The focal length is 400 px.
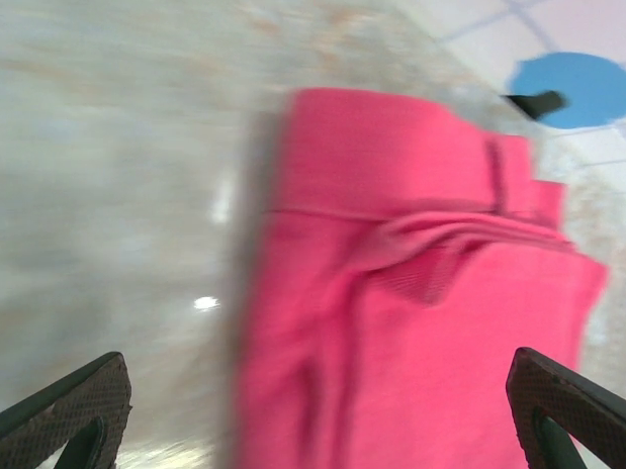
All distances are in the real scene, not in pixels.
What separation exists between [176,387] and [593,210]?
13.54 inches

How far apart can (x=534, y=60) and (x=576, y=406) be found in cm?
19.2

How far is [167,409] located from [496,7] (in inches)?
8.09

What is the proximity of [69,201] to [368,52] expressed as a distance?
12.7 centimetres

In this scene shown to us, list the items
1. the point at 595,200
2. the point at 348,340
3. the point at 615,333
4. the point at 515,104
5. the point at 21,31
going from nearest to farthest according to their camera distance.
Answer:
the point at 21,31, the point at 348,340, the point at 515,104, the point at 595,200, the point at 615,333

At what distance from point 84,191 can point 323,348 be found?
0.269ft

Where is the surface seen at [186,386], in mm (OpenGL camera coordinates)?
(-38, -46, -119)

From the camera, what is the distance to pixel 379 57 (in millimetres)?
168

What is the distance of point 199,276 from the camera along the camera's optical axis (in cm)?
12.2

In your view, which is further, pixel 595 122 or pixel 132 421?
pixel 595 122

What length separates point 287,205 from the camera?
0.128 meters

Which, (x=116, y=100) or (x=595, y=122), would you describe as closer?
(x=116, y=100)

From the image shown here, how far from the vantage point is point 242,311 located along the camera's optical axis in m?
0.131

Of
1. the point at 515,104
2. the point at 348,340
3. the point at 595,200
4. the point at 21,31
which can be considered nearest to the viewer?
the point at 21,31

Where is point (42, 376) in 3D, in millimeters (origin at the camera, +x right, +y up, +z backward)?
(-67, -35, -97)

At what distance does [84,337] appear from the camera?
0.103 m

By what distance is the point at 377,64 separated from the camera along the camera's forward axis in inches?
6.62

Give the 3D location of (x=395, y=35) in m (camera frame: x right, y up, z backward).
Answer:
(0.037, 0.088, -0.175)

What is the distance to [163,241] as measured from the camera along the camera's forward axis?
0.377ft

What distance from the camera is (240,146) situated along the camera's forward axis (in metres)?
0.130

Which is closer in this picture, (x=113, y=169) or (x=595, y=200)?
(x=113, y=169)

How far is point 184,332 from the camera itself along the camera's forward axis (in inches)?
4.68

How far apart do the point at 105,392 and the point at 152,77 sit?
8.4 cm
